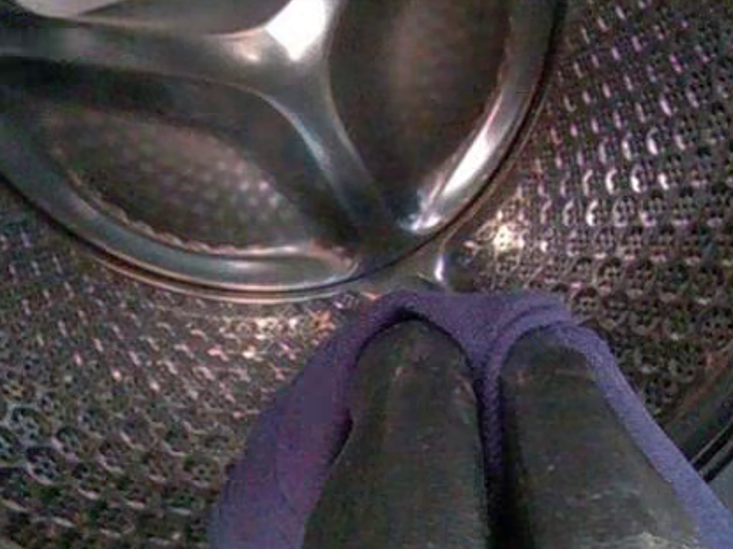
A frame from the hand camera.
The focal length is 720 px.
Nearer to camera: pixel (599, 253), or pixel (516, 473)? pixel (516, 473)
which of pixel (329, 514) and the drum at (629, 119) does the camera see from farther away drum at (629, 119)
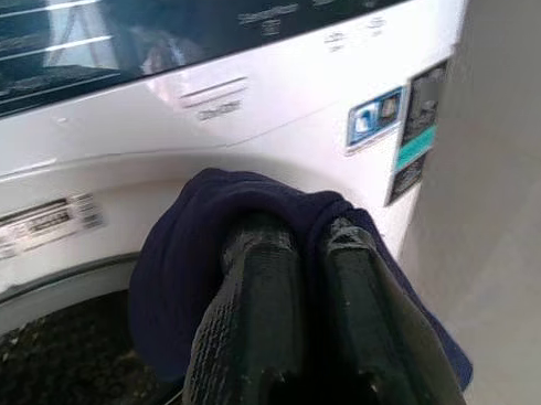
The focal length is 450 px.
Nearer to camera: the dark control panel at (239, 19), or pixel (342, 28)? dark control panel at (239, 19)
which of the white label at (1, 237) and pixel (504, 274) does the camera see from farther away pixel (504, 274)
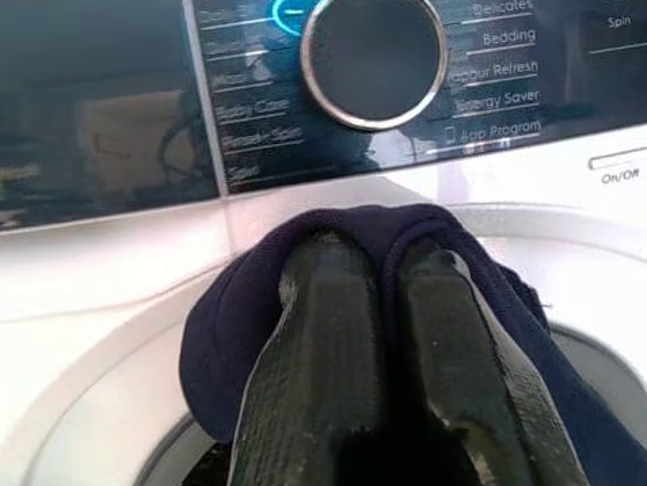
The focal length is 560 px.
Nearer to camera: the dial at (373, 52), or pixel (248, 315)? pixel (248, 315)
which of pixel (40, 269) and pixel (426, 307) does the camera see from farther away pixel (40, 269)
